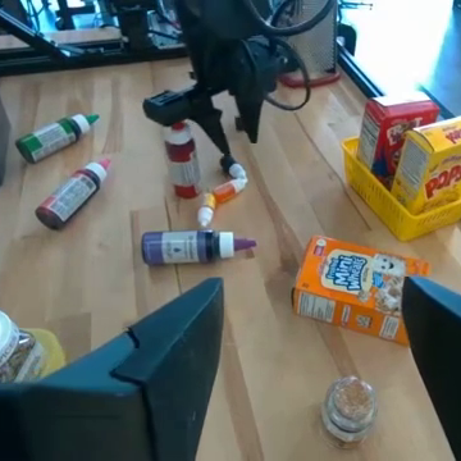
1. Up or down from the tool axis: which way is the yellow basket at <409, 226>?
down
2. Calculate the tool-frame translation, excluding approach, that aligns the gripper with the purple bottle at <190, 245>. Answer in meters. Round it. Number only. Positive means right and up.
[-0.11, -0.12]
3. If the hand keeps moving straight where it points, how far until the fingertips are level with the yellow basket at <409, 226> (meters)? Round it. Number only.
0.34
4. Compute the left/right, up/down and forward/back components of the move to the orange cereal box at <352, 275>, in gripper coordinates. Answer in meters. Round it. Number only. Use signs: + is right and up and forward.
[0.06, -0.13, 0.26]
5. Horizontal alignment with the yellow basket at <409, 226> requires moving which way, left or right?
right
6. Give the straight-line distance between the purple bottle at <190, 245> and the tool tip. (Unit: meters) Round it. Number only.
0.34
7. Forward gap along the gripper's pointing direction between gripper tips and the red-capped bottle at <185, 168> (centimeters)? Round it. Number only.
40
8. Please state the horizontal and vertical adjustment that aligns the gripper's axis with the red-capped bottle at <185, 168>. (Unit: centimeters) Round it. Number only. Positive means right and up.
[-13, -6]
